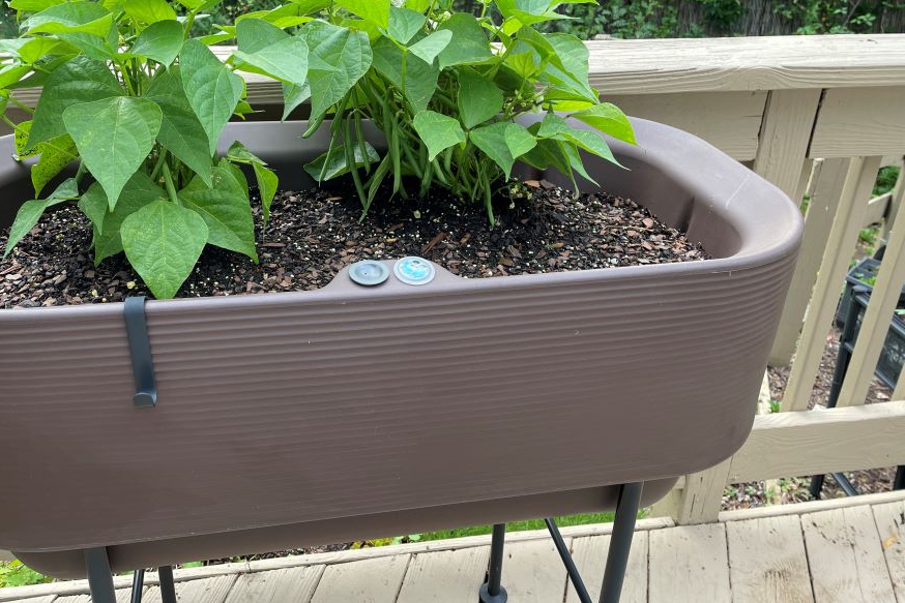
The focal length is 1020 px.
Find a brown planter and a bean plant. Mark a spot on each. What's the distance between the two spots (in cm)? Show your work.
Brown planter: pixel (325, 381), depth ~ 95.1 cm
Bean plant: pixel (439, 68), depth ~ 103.4 cm
Difference across the image ~ 32.3 cm
Depth difference = 103.4 - 95.1 = 8.3 cm
Total distance = sqrt(difference across the image**2 + depth difference**2) = sqrt(32.3**2 + 8.3**2) = 33.3 cm
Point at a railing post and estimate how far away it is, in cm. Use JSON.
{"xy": [786, 163], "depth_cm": 157.2}
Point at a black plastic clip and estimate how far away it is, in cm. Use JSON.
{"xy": [140, 352], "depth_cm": 90.6}
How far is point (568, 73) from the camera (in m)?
1.06
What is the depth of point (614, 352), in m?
1.00
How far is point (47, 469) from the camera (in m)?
0.93
